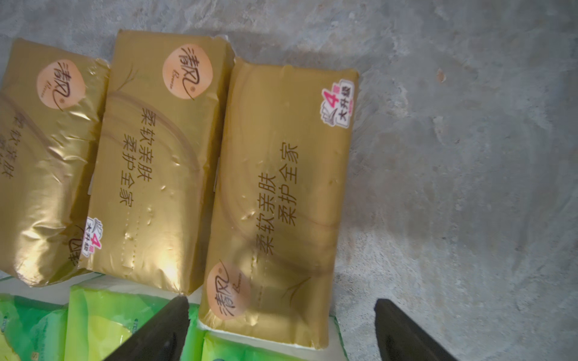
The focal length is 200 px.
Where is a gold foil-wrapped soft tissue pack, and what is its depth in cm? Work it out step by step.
Pixel: (147, 232)
Edges: (98, 149), (216, 167)
Span in pixels = √((216 − 98)² + (167 − 149)²) = 119 px
Physical span ≈ 7.8 cm
Depth = focal length × physical span / span in pixels = 200 × 7.8 / 119 = 13.1 cm
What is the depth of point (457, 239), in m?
0.173
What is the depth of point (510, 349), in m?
0.166
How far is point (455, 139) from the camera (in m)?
0.175
